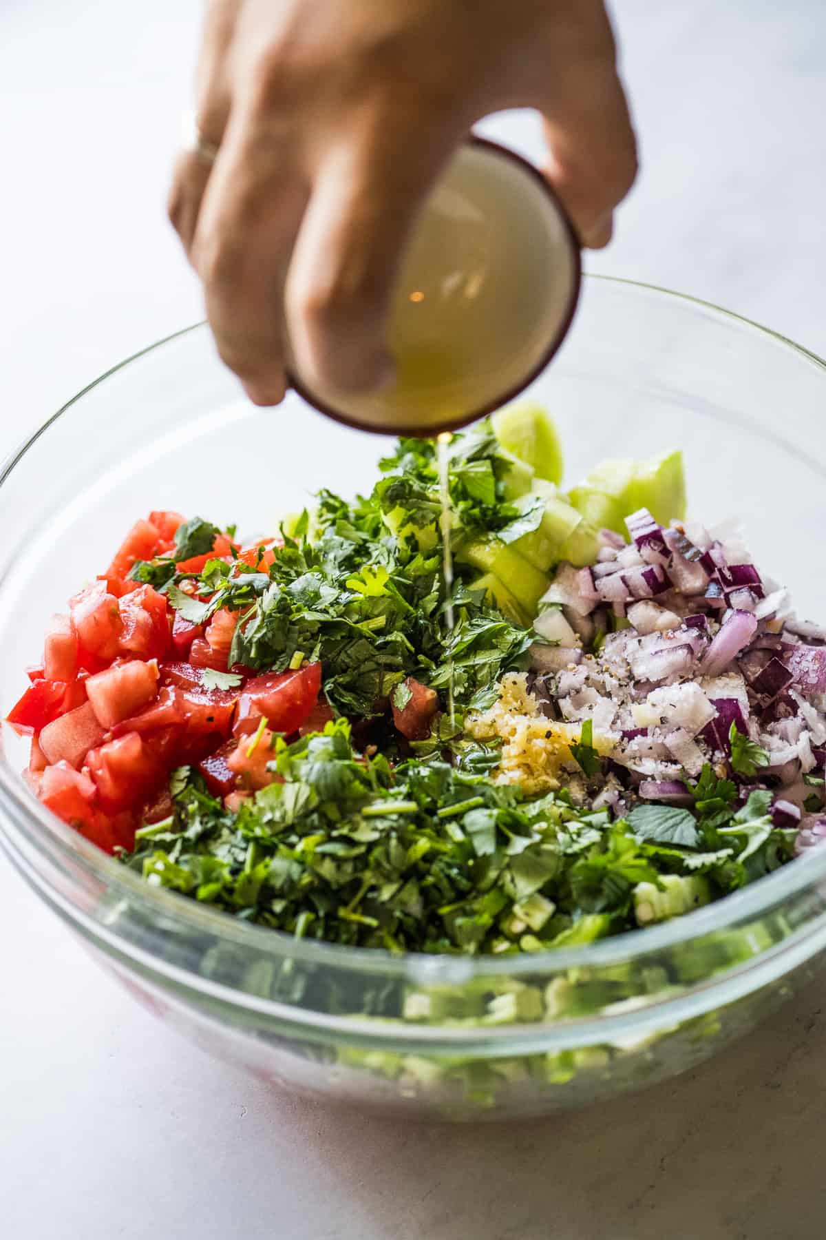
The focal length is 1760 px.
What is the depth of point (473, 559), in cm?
53.4
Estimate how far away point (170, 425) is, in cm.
58.9
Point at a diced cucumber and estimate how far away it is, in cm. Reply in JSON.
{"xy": [508, 570], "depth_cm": 53.4}
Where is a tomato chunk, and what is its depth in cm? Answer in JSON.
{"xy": [279, 700], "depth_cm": 47.8}
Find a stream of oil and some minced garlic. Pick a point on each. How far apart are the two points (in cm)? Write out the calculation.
Stream of oil: at (446, 550), depth: about 48.7 cm
Minced garlic: at (530, 738), depth: about 47.8 cm
Difference across the image: about 5.6 cm
Depth difference = 48.7 - 47.8 = 0.9 cm
Distance = sqrt(difference across the image^2 + depth difference^2) = sqrt(5.6^2 + 0.9^2) = 5.7 cm
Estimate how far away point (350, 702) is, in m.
0.491
